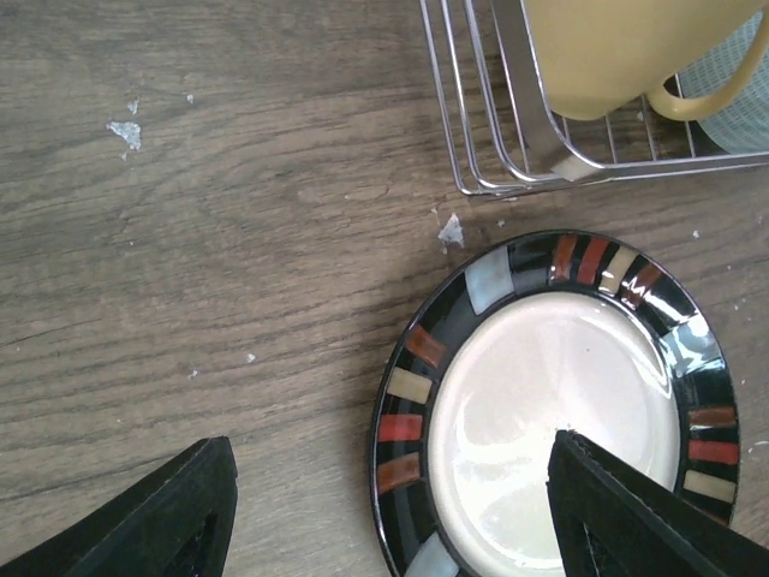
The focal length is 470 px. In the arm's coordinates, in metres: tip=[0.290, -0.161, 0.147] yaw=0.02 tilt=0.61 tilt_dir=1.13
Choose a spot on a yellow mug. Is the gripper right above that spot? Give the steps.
Yellow mug: pixel (607, 53)
Where the gripper would land: (305, 394)
Gap right in the picture ~ 0.121 m
Gap up in the picture ~ 0.151 m
Picture right, in the arm's axes = (cos(yaw), sin(yaw)) = (cos(0.02), sin(0.02)) = (1.000, 0.020)
Picture up, in the arm's axes = (-sin(yaw), cos(yaw)) = (-0.020, 1.000)
Move = gap right * picture right + gap up * picture up = 0.121 * (1.000, 0.020) + 0.151 * (-0.020, 1.000) = (0.118, 0.153) m
New position = tip + move = (0.290, -0.161) + (0.118, 0.153) = (0.408, -0.008) m
Distance to move = sqrt(0.118**2 + 0.153**2) = 0.193 m
Lined up (within 0.02 m)? 0.193 >= 0.02, so no
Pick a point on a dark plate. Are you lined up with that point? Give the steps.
Dark plate: pixel (572, 261)
Where the gripper would land: (305, 394)
Gap right in the picture ~ 0.137 m
Gap up in the picture ~ 0.067 m
Picture right, in the arm's axes = (cos(yaw), sin(yaw)) = (cos(0.02), sin(0.02)) = (1.000, 0.020)
Picture up, in the arm's axes = (-sin(yaw), cos(yaw)) = (-0.020, 1.000)
Move = gap right * picture right + gap up * picture up = 0.137 * (1.000, 0.020) + 0.067 * (-0.020, 1.000) = (0.136, 0.070) m
New position = tip + move = (0.290, -0.161) + (0.136, 0.070) = (0.426, -0.091) m
Distance to move = sqrt(0.136**2 + 0.070**2) = 0.153 m
Lined up (within 0.02 m)? 0.153 >= 0.02, so no
